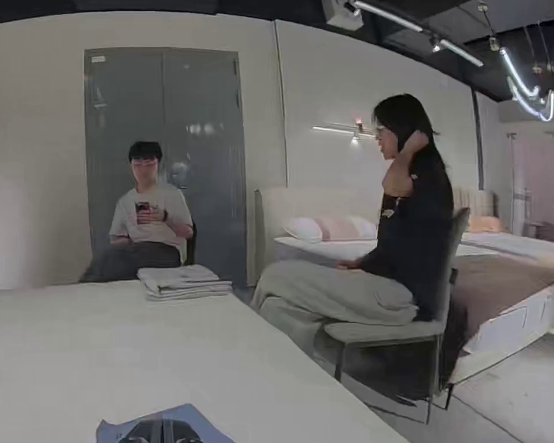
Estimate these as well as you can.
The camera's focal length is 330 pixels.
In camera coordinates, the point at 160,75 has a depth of 2.78 meters.
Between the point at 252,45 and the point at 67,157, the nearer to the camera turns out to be the point at 67,157.
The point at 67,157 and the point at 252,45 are 2.12 meters apart.
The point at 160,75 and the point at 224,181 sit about 1.16 meters from each other.
